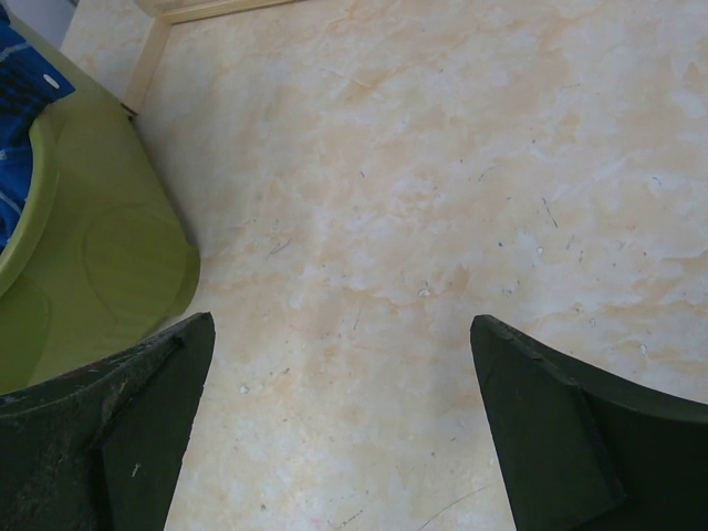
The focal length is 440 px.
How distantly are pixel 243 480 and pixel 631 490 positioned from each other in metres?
0.324

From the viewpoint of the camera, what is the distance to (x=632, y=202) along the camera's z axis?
0.277m

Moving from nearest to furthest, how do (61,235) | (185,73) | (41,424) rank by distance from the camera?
(41,424), (61,235), (185,73)

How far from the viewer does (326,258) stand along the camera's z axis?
36.1 cm

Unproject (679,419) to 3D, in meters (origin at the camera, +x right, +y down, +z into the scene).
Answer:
(0.048, 0.022, 0.063)

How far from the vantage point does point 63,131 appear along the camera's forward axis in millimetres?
346

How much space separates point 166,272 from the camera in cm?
39.4

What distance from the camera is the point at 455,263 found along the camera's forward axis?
0.315 m

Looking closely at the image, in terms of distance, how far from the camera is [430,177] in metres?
0.343

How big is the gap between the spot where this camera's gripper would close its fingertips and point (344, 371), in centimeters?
18.7

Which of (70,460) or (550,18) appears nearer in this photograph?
(70,460)

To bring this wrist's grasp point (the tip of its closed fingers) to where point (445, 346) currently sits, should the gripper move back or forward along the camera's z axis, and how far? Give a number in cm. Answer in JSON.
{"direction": "forward", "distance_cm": 15.2}

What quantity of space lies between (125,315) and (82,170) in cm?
12.4

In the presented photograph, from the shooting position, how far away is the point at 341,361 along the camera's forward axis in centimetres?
33.0

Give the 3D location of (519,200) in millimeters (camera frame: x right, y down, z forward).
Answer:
(118, -49, 309)

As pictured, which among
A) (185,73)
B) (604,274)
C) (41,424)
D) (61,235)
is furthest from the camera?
(185,73)

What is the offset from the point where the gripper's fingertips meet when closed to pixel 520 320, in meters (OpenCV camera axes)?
(0.114, 0.014, 0.137)

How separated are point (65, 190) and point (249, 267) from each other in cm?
15.1

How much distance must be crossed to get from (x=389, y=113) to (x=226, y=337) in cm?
24.4

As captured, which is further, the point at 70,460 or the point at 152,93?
the point at 152,93

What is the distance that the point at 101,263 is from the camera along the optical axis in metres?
0.329

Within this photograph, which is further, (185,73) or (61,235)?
(185,73)

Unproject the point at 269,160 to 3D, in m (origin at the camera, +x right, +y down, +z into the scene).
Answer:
(-0.082, -0.105, 0.421)

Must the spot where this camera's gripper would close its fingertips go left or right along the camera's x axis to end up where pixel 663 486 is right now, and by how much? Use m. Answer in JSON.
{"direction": "right", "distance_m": 0.049}

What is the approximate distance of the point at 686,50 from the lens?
290 mm

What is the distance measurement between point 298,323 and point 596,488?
11.48 inches

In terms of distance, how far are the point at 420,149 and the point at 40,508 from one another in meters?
0.334
